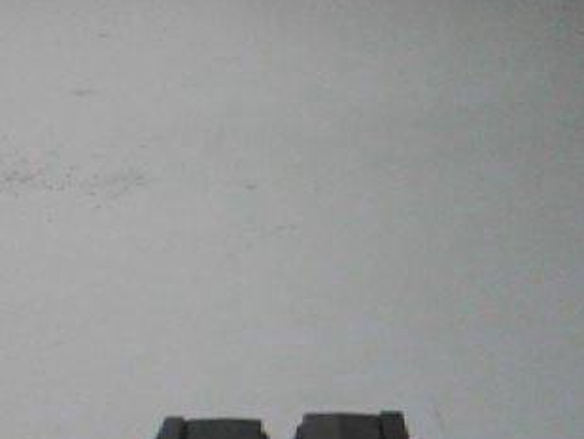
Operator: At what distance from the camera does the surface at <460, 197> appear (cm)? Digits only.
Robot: 192.7
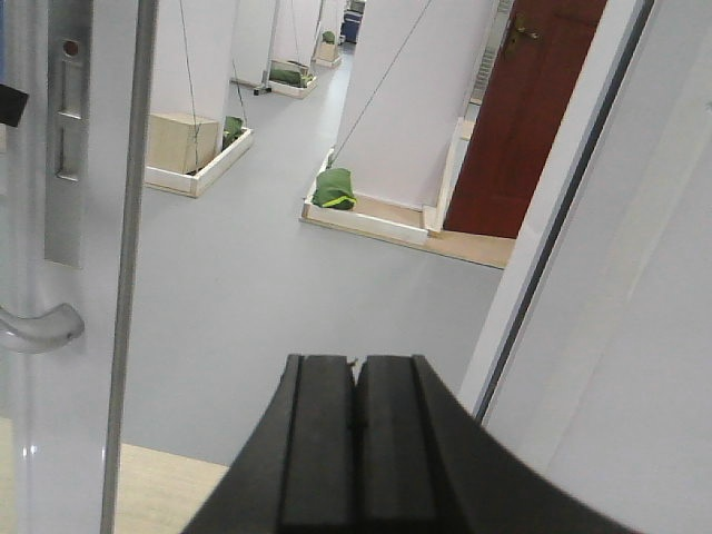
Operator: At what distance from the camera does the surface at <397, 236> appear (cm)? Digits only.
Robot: 258.3
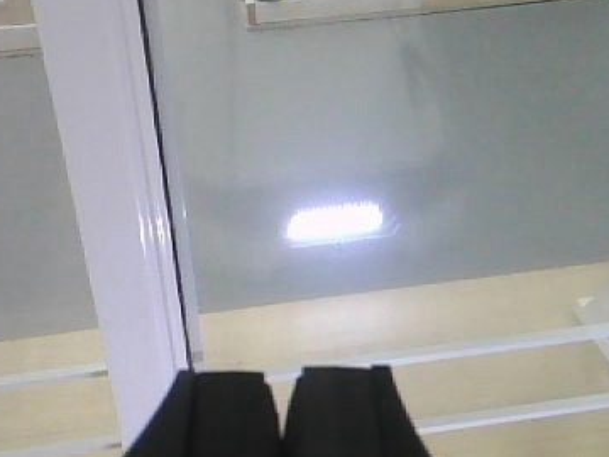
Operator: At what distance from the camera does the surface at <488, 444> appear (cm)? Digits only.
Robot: 97.7
